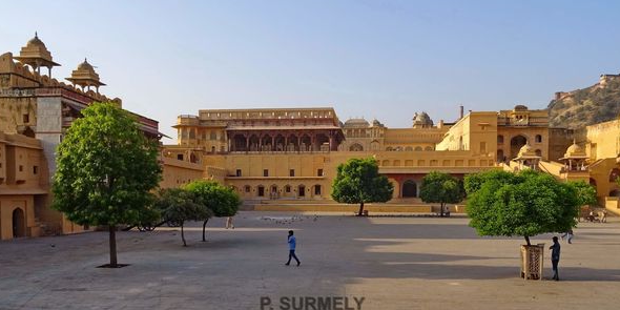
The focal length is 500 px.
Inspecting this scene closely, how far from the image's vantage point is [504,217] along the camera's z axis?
13.0 metres

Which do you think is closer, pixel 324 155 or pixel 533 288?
pixel 533 288

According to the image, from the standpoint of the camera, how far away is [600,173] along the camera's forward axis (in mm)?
48367

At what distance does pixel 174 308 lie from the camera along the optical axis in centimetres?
1008

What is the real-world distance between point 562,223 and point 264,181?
50.1 meters

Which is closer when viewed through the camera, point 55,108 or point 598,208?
point 55,108

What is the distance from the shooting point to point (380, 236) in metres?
25.0

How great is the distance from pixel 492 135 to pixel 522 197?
50.7 m

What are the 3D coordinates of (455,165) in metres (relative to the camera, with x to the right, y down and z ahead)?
(16.99, 1.23, 58.58)

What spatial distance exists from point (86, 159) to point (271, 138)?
53254 mm

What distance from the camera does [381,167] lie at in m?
55.8

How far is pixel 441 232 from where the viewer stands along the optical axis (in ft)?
90.2

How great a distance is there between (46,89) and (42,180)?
5.21m

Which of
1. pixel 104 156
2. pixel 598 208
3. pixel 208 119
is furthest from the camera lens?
pixel 208 119

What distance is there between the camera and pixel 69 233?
27438 millimetres

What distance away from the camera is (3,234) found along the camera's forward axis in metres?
24.1

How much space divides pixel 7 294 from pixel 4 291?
17.9 inches

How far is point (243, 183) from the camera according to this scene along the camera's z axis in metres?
61.4

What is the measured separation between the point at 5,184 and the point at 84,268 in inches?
489

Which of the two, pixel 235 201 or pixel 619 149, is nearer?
pixel 235 201

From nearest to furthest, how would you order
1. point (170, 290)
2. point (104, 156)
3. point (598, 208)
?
1. point (170, 290)
2. point (104, 156)
3. point (598, 208)

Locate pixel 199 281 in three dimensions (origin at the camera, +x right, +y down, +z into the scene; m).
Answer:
(-2.87, 3.26, 12.98)

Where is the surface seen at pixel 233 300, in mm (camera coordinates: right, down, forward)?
(-1639, 3122, 10790)
